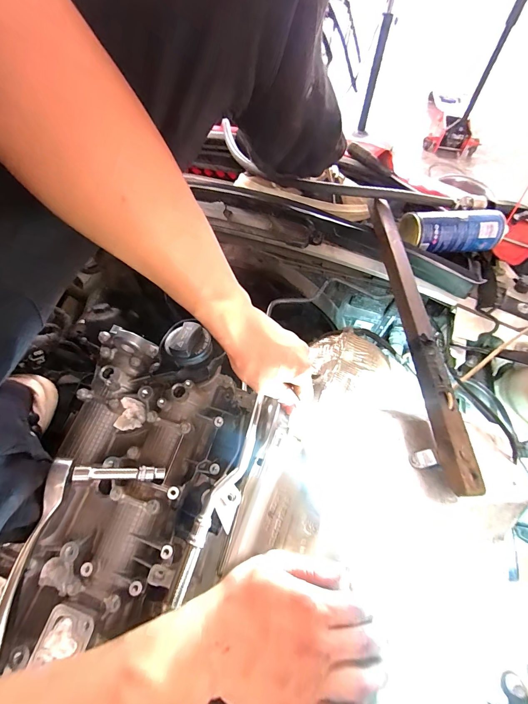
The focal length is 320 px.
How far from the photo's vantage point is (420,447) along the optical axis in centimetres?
34.6

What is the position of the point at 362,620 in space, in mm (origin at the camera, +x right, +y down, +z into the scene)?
(78, 213, 251)

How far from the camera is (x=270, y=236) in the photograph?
58.3cm

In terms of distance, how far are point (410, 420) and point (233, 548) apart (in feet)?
0.757

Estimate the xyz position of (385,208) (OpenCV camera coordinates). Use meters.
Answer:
(0.197, -0.232, 0.512)

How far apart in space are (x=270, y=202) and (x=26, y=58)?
1.458 feet

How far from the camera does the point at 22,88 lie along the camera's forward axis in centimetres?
13.2

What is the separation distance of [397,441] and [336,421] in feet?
0.221

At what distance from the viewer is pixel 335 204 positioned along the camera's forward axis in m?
0.587

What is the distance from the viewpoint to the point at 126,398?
1.349 feet

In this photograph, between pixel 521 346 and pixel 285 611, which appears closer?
pixel 285 611

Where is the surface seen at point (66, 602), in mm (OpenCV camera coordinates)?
(-198, 250, 317)

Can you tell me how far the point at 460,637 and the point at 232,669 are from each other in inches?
10.26

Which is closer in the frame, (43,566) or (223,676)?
(223,676)

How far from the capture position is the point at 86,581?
32.8 centimetres

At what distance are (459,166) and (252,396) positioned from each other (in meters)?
2.426

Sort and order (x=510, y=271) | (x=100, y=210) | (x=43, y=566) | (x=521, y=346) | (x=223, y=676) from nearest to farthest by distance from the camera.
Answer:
(x=100, y=210) → (x=223, y=676) → (x=43, y=566) → (x=521, y=346) → (x=510, y=271)

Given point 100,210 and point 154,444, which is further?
point 154,444

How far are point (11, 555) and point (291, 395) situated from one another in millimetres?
346

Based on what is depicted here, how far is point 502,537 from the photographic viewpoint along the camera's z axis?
1.163 ft

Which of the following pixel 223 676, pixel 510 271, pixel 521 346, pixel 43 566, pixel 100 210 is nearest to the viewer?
pixel 100 210

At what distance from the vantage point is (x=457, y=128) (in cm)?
197.5

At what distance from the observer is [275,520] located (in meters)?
0.306
